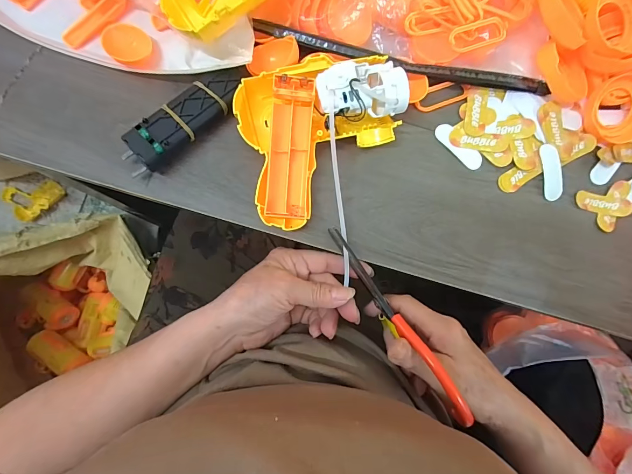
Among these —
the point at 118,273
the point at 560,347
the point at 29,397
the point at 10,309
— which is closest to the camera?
the point at 29,397

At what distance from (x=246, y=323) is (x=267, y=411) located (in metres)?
0.078

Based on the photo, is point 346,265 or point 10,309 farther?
point 10,309

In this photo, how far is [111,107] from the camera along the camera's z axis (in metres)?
0.286

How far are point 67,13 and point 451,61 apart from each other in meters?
0.343

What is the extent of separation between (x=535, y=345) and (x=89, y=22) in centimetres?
63.1

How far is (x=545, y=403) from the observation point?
45.1 cm

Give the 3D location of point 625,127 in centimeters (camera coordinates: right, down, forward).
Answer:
(29.1, -10.3, 31.8)

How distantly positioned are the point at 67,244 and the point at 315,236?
51.1cm

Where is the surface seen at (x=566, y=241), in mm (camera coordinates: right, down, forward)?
(226, 4, 306)

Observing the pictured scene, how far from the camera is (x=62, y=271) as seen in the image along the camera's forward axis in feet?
2.584

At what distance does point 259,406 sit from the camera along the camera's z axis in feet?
0.622

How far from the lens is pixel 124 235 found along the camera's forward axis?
557 mm

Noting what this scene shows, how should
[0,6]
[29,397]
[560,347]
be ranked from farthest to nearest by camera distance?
[560,347] > [0,6] > [29,397]

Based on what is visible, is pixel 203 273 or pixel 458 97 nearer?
pixel 458 97

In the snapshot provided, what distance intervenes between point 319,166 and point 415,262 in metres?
0.118

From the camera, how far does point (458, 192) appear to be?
0.302m

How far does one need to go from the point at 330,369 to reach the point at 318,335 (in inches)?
1.18

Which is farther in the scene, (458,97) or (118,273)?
(118,273)

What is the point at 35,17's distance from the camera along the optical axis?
292 millimetres

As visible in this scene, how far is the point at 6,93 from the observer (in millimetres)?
279

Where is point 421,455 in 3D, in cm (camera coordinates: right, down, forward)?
(5.3, 10.9, 17.0)

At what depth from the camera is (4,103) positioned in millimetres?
278
